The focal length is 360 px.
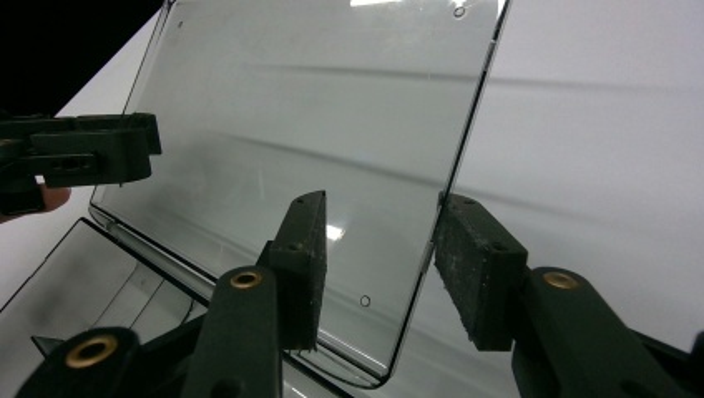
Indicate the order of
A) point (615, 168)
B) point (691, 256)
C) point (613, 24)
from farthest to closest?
point (613, 24) → point (615, 168) → point (691, 256)

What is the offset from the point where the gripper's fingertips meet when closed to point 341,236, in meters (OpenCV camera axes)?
(-0.014, 0.011, 0.059)

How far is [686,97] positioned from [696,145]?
0.99 inches

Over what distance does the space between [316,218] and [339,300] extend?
0.082 meters

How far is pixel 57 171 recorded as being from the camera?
152mm

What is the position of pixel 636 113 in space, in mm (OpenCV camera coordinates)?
(121, -36, 152)

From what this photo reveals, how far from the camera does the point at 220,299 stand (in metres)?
0.061

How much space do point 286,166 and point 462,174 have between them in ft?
0.324

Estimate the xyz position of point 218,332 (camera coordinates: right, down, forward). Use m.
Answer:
(-0.020, 0.020, 0.054)

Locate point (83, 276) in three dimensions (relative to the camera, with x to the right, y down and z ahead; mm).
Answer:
(-144, 42, 192)

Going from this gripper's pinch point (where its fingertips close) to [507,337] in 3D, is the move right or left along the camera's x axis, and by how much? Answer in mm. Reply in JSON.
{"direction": "right", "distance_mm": 23}

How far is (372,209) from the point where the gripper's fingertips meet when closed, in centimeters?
6.0

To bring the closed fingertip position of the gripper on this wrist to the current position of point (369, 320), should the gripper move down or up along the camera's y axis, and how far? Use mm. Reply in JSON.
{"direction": "down", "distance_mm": 44}

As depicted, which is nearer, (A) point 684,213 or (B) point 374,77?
(A) point 684,213

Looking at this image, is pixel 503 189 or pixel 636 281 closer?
pixel 636 281

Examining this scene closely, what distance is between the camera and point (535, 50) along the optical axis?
19.1 cm

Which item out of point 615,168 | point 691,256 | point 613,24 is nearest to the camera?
point 691,256

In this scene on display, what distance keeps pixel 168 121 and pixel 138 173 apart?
15.1 centimetres

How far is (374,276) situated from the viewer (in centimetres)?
15.7

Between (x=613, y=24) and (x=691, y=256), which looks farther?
(x=613, y=24)

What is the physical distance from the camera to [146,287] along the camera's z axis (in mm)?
204

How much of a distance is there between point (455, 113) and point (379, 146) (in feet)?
0.138

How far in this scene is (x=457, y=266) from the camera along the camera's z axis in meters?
0.086

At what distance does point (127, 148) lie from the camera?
159mm

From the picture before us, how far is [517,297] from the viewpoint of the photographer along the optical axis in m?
0.070

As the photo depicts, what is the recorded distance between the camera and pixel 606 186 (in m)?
0.141

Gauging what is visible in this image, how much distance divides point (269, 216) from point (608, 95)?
0.173 metres
